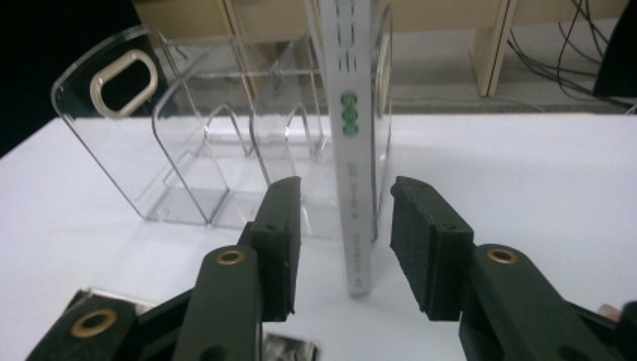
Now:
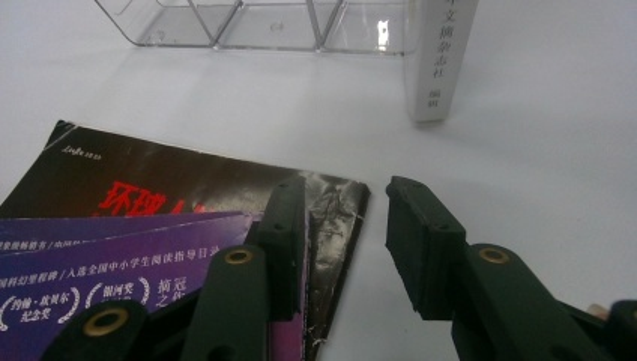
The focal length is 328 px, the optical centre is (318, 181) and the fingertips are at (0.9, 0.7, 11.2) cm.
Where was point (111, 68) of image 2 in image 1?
[124, 238]
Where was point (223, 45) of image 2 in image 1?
[215, 225]
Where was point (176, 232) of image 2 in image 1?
out of view
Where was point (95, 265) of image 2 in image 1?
out of view
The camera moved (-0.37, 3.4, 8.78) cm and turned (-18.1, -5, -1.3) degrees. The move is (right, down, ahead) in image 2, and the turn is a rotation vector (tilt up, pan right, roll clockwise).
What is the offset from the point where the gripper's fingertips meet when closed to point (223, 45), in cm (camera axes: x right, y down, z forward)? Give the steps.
Match in image 1: (215, 225)
Lens distortion: small
With the camera's turn undone = (215, 225) rotated by (18.1, 5, 1.3) degrees = (245, 119)
Shift in y = 119 - 45 = 74 px
Pixels from centre = 119 - 181 = -62 px
Depth = (focal length * move down - pixels from centre * move ahead) / shift = (328 * 3.4 - (-62) * 8.78) / 74 = (1115.2 - (-544.36)) / 74 = 1659.56 / 74 = 22.4 cm
Right of the camera = (x - centre x) * depth / focal length = (223 - 318) * 22.4 / 328 = -6.5 cm
Down from the camera = (y - centre y) * depth / focal length = (45 - 181) * 22.4 / 328 = -9.3 cm
Offset = (right, down, depth) - fingertips = (-6.5, -9.3, 22.4) - (0.9, 0.7, 11.2) = (-7.4, -10.0, 11.2) cm
Would the fingertips close on that exact spot? no
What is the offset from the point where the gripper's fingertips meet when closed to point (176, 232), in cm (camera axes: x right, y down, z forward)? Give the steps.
Match in image 1: out of view, so can't triangulate
Estimated depth: about 14.0 cm
Right of the camera = (x - centre x) * depth / focal length = (176 - 318) * 14.0 / 328 = -6.1 cm
Down from the camera = (y - centre y) * depth / focal length = (232 - 181) * 14.0 / 328 = 2.2 cm
Offset = (right, down, depth) - fingertips = (-6.1, 2.2, 14.0) - (0.9, 0.7, 11.2) = (-7.0, 1.5, 2.8) cm
Would the fingertips close on that exact spot? no
